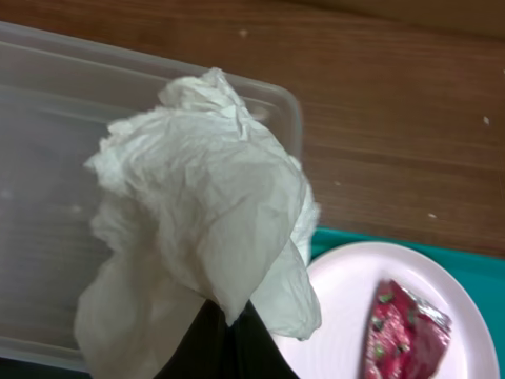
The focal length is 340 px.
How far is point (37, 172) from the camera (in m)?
0.297
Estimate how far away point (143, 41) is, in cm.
34.1
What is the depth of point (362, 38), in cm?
36.6
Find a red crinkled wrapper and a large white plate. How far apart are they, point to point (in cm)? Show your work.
Red crinkled wrapper: at (409, 326), depth ≈ 27.9 cm
Large white plate: at (346, 273), depth ≈ 28.9 cm
Difference in the image plane ≈ 6.5 cm
Depth difference = 28.9 - 27.9 = 1.0 cm
Total distance = √(difference in the image plane² + depth difference²) = √(6.5² + 1.0²) = 6.6 cm
